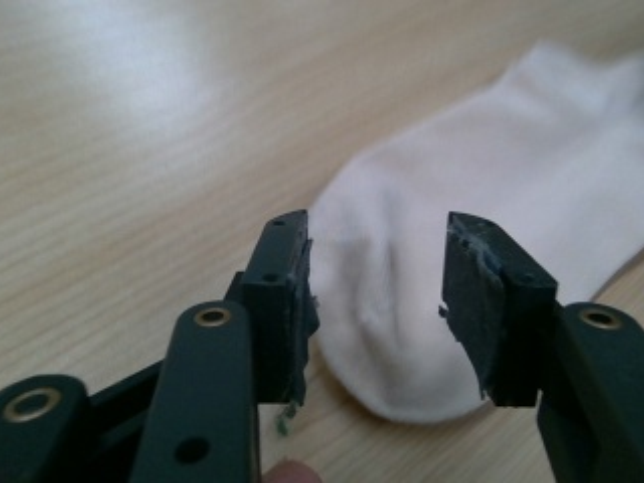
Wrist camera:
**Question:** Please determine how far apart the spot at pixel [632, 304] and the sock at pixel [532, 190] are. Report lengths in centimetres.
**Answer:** 4.9

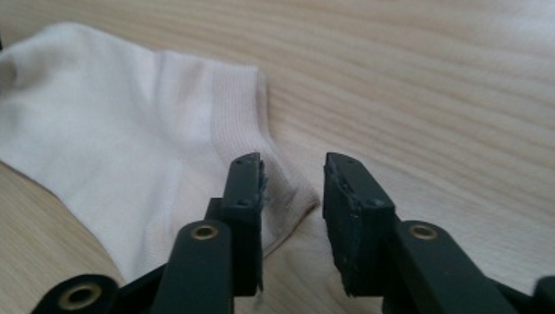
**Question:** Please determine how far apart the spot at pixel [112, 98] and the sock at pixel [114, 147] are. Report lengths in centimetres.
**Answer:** 3.1

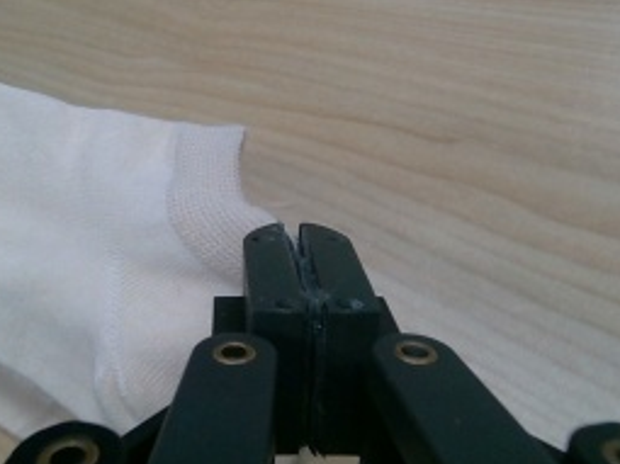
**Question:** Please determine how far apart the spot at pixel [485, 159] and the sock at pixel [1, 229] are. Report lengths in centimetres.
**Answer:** 15.3

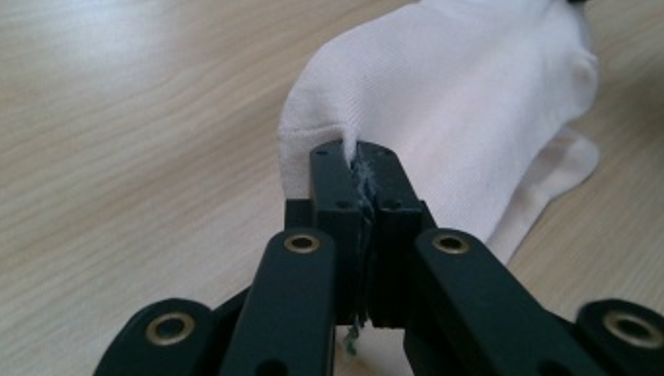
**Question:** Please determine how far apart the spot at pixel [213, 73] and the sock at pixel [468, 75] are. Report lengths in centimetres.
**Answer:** 12.7

